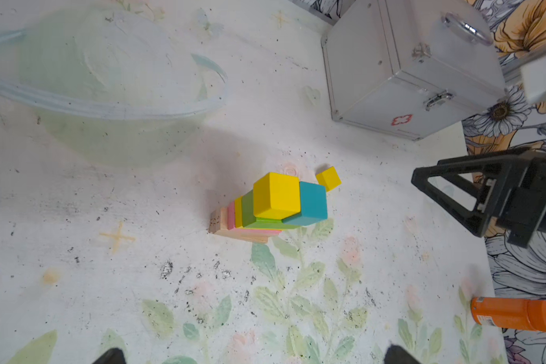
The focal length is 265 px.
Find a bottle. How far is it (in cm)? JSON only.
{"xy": [510, 313], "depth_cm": 49.3}
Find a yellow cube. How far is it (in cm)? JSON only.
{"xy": [274, 195], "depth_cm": 21.7}
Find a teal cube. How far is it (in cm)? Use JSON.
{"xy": [311, 202], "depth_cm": 23.3}
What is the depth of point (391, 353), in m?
0.092
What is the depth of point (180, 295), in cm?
29.3
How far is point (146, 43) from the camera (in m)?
0.337
